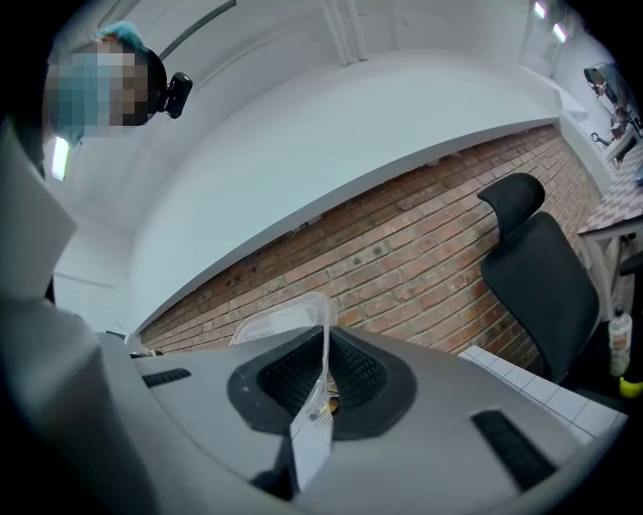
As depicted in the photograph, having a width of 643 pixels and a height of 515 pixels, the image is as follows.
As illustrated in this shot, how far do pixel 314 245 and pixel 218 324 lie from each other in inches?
27.12

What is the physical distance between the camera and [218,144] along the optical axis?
94.2cm

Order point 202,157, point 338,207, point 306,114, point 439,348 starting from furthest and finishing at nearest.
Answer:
point 202,157
point 306,114
point 338,207
point 439,348

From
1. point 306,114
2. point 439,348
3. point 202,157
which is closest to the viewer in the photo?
point 439,348

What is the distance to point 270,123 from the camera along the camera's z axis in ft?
2.578

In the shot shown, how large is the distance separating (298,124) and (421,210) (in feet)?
2.532

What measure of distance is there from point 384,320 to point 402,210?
41.7 centimetres

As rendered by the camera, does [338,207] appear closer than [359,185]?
No

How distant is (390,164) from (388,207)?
0.167m

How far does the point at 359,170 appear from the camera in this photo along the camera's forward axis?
48.7cm

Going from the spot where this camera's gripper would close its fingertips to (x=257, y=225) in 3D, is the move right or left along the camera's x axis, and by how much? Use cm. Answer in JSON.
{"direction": "left", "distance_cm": 25.9}

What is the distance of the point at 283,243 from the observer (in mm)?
674

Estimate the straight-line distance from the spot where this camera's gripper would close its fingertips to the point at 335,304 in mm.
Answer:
456

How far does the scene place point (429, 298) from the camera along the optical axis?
449 mm

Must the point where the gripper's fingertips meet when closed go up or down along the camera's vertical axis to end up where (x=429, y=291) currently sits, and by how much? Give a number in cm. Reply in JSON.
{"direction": "down", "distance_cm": 7.3}

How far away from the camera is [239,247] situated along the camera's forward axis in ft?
1.921

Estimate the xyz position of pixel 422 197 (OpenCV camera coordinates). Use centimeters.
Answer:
(39.4, -23.0, 53.5)

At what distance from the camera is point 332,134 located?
0.578 m

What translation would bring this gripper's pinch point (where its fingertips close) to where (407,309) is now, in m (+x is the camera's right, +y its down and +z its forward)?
(0.285, 0.133, 0.357)

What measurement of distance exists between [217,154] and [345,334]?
141.6cm

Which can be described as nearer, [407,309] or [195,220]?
[407,309]

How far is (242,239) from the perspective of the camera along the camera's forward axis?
0.572m

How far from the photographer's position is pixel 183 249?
72.6 centimetres

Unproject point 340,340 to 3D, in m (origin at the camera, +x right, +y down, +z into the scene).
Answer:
(0.009, 0.055, 0.090)

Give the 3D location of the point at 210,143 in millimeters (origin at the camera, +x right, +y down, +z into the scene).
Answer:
(-1045, -1011, 1002)

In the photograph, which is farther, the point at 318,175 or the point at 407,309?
the point at 318,175

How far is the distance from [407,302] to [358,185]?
1.469 feet
